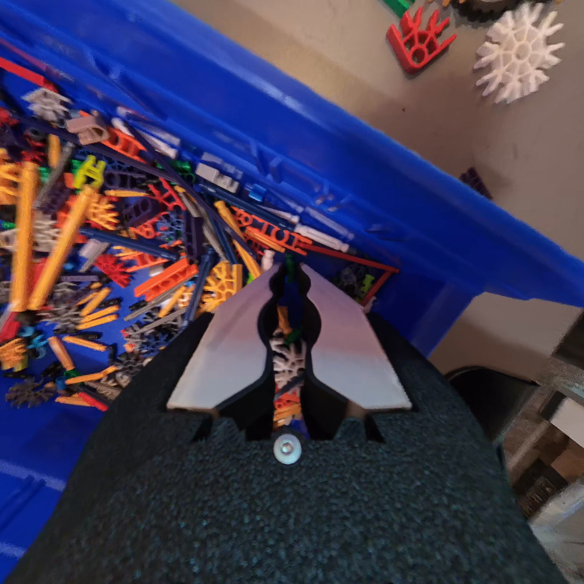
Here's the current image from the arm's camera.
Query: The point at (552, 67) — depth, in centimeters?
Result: Roughly 13 centimeters from the viewpoint.
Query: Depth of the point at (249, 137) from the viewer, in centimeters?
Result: 7 centimeters.
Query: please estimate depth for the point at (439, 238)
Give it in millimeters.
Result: That's 70 millimeters.
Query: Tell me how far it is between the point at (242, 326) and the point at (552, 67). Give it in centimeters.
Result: Approximately 20 centimeters.
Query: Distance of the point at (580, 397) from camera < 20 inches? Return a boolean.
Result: False
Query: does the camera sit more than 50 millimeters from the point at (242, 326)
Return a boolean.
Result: True
